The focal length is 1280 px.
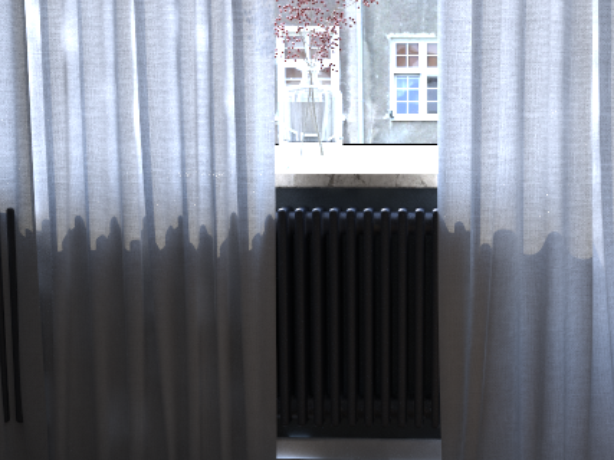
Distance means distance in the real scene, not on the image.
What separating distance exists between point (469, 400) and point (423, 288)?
326 millimetres

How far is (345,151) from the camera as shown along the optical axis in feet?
12.3

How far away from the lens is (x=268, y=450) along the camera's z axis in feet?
11.4

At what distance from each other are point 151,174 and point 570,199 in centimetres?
110

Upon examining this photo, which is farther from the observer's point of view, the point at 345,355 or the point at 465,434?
the point at 345,355

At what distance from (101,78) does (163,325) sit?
67 cm

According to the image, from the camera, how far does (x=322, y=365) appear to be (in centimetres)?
351

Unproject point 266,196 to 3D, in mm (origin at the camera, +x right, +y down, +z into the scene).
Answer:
(-106, -88, 3433)

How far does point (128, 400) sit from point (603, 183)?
1393 mm

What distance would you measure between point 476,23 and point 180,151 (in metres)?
0.85

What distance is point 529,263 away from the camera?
330 centimetres

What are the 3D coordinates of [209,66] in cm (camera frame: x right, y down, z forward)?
(-25, -42, 337)

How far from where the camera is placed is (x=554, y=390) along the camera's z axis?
337 centimetres

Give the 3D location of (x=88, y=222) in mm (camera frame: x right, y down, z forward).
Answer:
(-579, -18, 3450)

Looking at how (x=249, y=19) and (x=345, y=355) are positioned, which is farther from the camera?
(x=345, y=355)

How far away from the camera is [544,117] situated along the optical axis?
3294mm

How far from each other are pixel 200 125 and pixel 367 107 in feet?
1.89

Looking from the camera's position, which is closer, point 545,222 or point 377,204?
point 545,222

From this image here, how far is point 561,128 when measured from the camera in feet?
10.9

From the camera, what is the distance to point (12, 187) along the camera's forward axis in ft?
11.6

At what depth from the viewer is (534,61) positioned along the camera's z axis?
3273 millimetres
